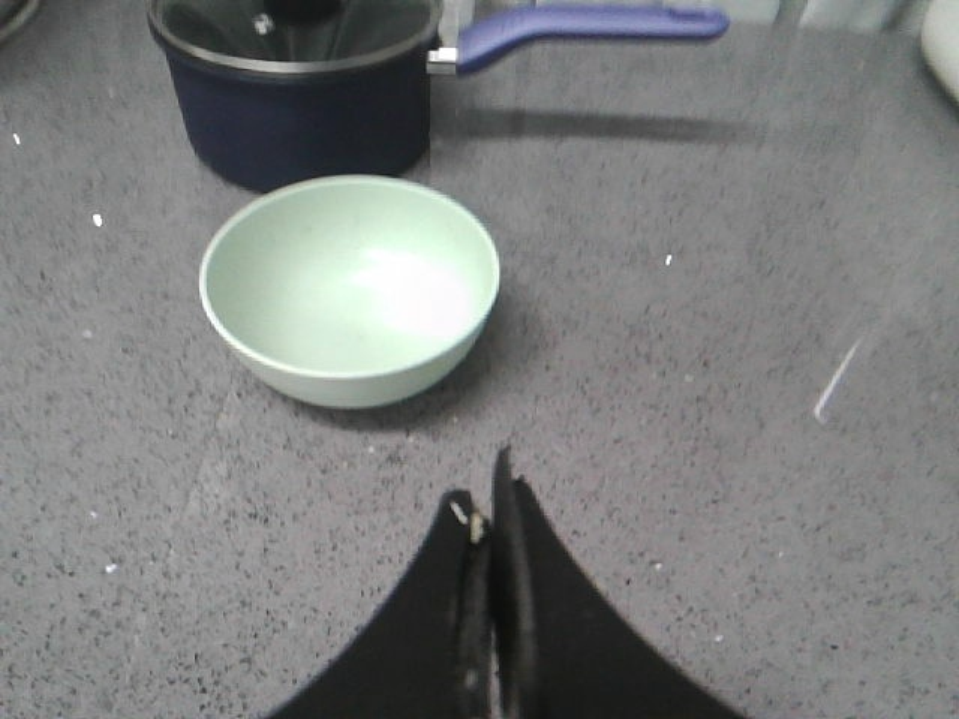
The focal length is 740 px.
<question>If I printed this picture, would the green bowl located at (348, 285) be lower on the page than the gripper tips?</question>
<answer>no</answer>
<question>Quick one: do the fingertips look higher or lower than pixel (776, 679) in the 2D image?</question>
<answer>higher</answer>
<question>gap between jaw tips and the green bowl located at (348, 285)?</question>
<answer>0.295 m</answer>
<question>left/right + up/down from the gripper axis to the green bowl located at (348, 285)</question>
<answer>left by 0.073 m, down by 0.039 m</answer>
